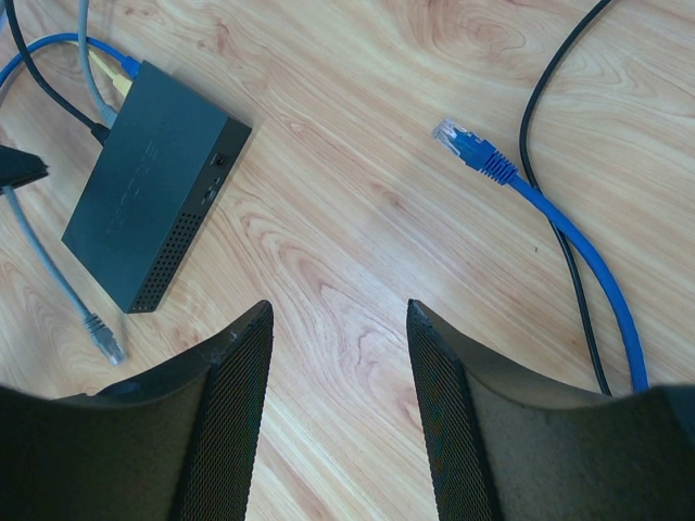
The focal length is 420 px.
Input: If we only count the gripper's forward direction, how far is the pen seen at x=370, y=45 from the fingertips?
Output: This image doesn't seem to have a pen in it.
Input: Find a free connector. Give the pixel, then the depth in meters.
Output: x=462, y=139, 0.200 m
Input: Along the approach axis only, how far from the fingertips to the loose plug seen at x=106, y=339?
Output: 0.082 m
